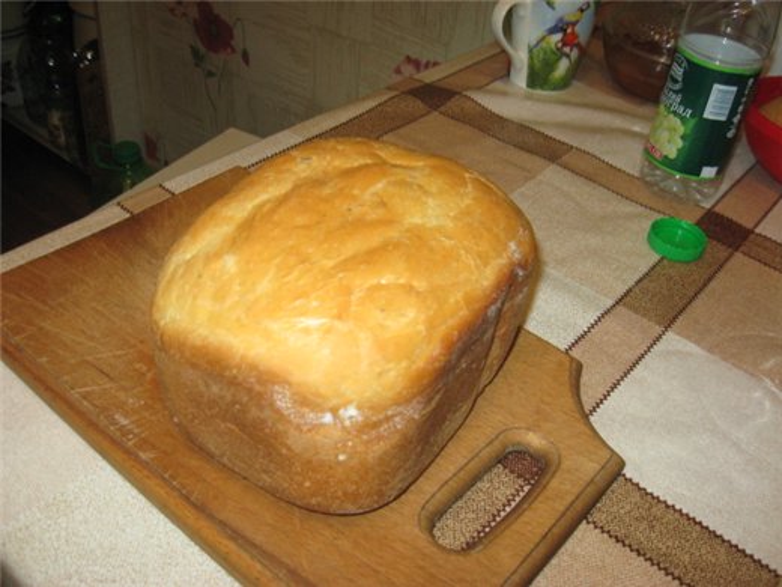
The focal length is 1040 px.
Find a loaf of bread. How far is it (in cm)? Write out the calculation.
Position in the image: (339, 319)
Edges: (200, 446), (492, 184)
Size in pixels = sqrt((492 - 200)^2 + (446 - 184)^2) = 392 px
True size: about 18.1 cm
Distance from the camera = focal length * true size / size in pixels = 1040 * 18.1 / 392 = 48.0 cm
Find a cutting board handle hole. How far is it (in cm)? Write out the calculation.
Position in the image: (489, 491)
Edges: (433, 539), (546, 440)
Size in pixels = sqrt((546 - 433)^2 + (539 - 440)^2) = 150 px
True size: about 7.5 cm
Distance from the camera = focal length * true size / size in pixels = 1040 * 7.5 / 150 = 52.0 cm
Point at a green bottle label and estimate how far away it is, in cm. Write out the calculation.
Position in the image: (698, 116)
Edges: (675, 173), (745, 48)
Size in pixels = sqrt((745 - 675)^2 + (173 - 48)^2) = 143 px
True size: about 9.0 cm
Distance from the camera = focal length * true size / size in pixels = 1040 * 9.0 / 143 = 65.5 cm
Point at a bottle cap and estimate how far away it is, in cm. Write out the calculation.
Position in the image: (677, 240)
Edges: (648, 232), (704, 247)
Size in pixels = sqrt((704 - 648)^2 + (247 - 232)^2) = 58 px
True size: about 3.7 cm
Distance from the camera = focal length * true size / size in pixels = 1040 * 3.7 / 58 = 66.3 cm
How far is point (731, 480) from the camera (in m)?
0.535
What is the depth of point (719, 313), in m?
0.619
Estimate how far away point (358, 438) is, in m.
0.463
